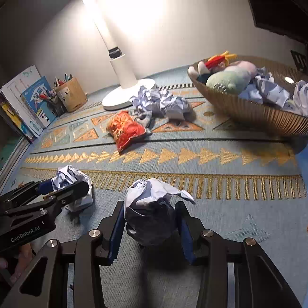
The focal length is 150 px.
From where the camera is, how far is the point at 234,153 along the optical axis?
16.3cm

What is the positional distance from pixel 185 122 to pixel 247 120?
105 mm

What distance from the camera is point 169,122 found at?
242mm

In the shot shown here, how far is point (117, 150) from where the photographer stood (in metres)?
0.23

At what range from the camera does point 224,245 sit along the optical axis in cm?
6.0

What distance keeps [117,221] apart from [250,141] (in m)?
0.19

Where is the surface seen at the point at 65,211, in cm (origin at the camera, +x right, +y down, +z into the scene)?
(-13.1, 8.3, 17.5)

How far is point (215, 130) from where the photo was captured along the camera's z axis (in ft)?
0.65

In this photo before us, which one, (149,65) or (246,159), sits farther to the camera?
(149,65)

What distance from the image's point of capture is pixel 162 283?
0.294 feet

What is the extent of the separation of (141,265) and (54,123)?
604 millimetres

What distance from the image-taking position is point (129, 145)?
0.23 meters

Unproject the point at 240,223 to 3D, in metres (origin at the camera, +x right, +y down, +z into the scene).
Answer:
(0.081, 0.063, 0.107)

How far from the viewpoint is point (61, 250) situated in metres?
0.06

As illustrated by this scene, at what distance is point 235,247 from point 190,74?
8.49 inches

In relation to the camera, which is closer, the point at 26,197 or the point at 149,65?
the point at 26,197

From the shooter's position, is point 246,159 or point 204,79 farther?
point 204,79
